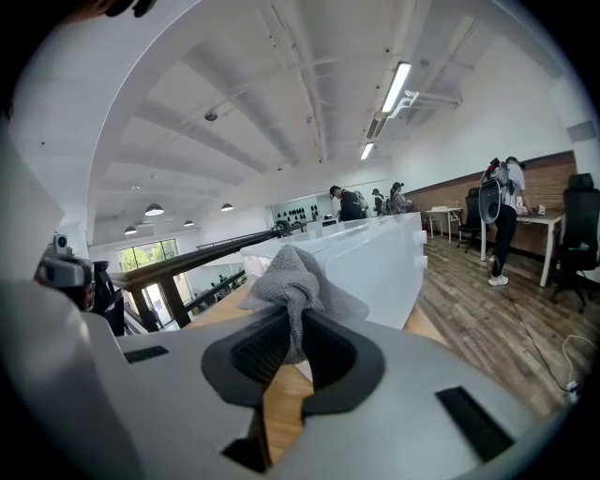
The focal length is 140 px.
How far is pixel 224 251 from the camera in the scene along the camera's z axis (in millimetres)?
862

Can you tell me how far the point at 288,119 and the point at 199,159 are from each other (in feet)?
9.977

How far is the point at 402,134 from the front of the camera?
119.79 inches

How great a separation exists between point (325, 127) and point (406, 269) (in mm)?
4403

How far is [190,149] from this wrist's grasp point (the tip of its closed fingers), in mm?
4962

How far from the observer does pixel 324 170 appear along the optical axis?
5685 mm

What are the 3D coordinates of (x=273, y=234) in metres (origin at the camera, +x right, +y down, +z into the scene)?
(-0.312, -0.056, 1.657)

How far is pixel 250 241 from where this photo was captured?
1163 mm

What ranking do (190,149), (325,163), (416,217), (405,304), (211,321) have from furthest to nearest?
(325,163), (190,149), (211,321), (416,217), (405,304)

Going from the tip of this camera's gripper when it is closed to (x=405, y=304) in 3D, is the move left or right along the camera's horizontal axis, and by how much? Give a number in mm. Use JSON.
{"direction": "right", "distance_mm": 252}

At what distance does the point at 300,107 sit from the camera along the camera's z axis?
2.532m

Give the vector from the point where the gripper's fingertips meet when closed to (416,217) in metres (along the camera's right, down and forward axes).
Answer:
(0.336, -0.114, 0.223)

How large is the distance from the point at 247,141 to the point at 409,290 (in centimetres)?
495.0

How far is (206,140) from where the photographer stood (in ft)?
9.604

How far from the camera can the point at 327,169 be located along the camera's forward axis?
5.643 meters

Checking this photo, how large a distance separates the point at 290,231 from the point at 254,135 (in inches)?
145.06

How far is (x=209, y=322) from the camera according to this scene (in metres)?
0.469

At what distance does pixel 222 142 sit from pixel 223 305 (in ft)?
15.246

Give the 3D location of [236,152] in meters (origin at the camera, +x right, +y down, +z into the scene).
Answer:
(-2.098, -2.916, 4.075)

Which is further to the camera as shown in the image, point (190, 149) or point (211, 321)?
point (190, 149)

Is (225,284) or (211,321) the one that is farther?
(225,284)

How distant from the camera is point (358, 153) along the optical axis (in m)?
4.908

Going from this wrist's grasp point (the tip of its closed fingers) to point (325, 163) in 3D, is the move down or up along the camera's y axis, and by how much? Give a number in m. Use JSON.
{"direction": "up", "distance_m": 3.320}

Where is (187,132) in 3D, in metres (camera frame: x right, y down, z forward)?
(-2.686, -2.556, 2.362)

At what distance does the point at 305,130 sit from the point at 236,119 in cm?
190.0

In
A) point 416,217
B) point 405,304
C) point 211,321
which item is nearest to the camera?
point 405,304
